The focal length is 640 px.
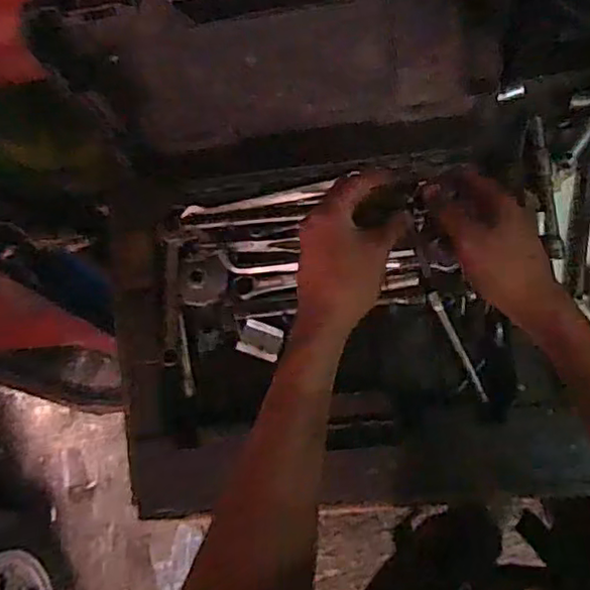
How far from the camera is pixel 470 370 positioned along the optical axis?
2.522 ft

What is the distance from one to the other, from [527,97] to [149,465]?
0.666 m

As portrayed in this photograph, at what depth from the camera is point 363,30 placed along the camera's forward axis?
25.55 inches

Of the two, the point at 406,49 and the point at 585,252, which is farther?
the point at 585,252

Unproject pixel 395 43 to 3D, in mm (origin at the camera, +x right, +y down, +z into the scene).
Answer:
(109, -273, 655)

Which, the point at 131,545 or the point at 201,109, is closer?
the point at 201,109

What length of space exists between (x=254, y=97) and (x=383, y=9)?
0.177m

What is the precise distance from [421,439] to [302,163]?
1.185ft

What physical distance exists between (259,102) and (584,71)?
40.8 cm

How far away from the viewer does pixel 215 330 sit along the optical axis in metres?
0.826

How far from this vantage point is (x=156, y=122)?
720mm

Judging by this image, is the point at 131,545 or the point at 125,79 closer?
the point at 125,79

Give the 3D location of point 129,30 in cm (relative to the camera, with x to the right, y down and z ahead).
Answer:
(-16.6, -27.1, 63.4)

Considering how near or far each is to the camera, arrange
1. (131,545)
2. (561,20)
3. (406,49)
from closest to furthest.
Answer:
(406,49), (561,20), (131,545)

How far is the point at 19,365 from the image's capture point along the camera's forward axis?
1277 mm

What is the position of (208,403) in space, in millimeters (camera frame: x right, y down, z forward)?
(-107, 131, 829)

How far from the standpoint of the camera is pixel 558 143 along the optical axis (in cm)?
76.8

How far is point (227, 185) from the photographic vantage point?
0.787 meters

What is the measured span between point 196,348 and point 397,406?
0.869ft

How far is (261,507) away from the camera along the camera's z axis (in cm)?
44.3

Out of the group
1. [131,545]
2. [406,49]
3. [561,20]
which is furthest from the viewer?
[131,545]

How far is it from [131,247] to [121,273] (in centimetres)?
4.5

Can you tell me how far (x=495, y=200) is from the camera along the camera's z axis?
18.89 inches
